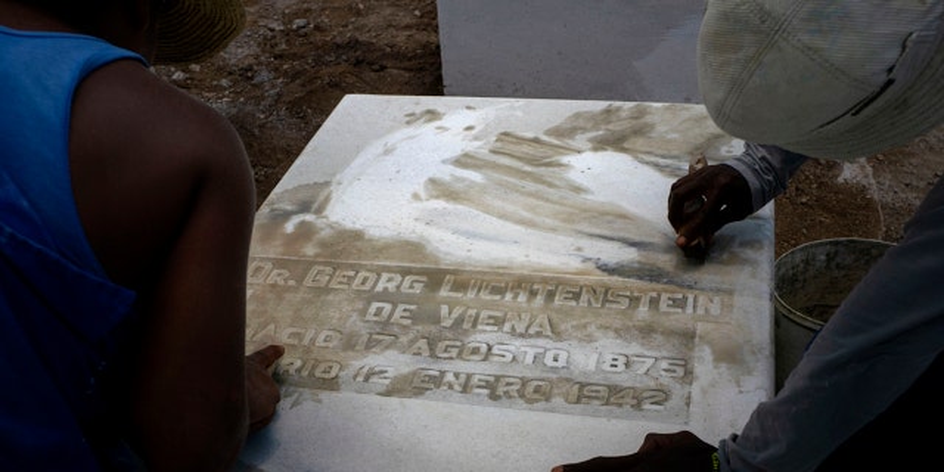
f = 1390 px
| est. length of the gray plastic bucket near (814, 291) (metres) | 0.30 |
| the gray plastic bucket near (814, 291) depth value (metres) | 2.57 |
